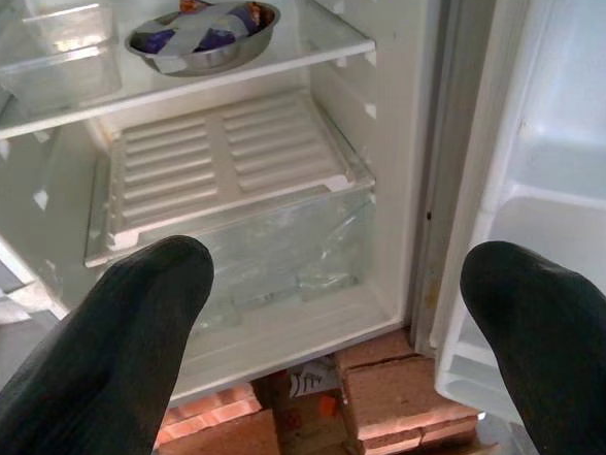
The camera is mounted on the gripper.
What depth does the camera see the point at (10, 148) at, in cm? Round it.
43 cm

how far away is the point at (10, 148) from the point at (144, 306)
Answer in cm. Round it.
45 cm

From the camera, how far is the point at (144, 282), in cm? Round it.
7 cm

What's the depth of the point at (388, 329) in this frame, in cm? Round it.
69 cm

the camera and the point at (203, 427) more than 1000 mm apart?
Nope

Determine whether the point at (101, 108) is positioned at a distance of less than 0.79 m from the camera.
Yep

